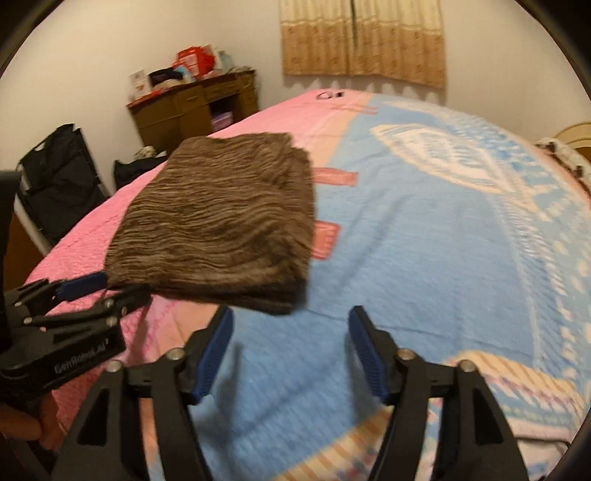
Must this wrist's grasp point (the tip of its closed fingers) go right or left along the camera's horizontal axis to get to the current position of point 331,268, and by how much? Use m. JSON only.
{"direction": "right", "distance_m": 0.030}

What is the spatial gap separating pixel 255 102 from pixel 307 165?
2182 millimetres

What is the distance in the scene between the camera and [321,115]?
1.610 ft

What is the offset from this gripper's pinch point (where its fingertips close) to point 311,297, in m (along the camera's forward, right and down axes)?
(0.018, 0.014, -0.007)

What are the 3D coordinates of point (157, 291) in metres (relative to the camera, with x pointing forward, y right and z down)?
(0.157, -0.105, 0.031)

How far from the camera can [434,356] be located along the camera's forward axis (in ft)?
0.351

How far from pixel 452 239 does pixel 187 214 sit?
0.243m

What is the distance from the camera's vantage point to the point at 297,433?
0.299ft

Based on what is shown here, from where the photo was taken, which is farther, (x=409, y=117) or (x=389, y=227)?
(x=409, y=117)

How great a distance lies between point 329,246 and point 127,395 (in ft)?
0.538

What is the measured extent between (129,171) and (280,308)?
171.9 centimetres

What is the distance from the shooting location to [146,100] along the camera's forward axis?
1.086 meters

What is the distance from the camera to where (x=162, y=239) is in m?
0.167

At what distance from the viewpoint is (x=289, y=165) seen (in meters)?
0.234

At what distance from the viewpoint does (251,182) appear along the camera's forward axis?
0.207 m

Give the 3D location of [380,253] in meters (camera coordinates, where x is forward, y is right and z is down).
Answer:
(0.168, 0.072, 0.000)

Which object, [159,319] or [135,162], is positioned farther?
[135,162]

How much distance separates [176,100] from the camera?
3.576 ft

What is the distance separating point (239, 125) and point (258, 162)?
376 mm

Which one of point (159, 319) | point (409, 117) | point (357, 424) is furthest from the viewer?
point (409, 117)

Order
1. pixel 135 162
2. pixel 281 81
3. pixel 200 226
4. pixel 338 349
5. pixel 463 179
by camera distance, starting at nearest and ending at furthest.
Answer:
pixel 338 349, pixel 200 226, pixel 463 179, pixel 135 162, pixel 281 81

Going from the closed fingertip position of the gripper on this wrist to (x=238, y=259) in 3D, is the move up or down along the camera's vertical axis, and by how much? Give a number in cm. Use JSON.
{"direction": "up", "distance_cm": 3.2}

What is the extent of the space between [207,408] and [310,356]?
2.73 inches

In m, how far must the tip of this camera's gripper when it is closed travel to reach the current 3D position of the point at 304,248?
0.042

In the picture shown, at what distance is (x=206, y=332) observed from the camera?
90 millimetres

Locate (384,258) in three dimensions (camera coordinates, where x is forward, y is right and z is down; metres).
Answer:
(0.164, 0.074, 0.004)

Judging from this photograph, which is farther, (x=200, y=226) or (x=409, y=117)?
(x=409, y=117)
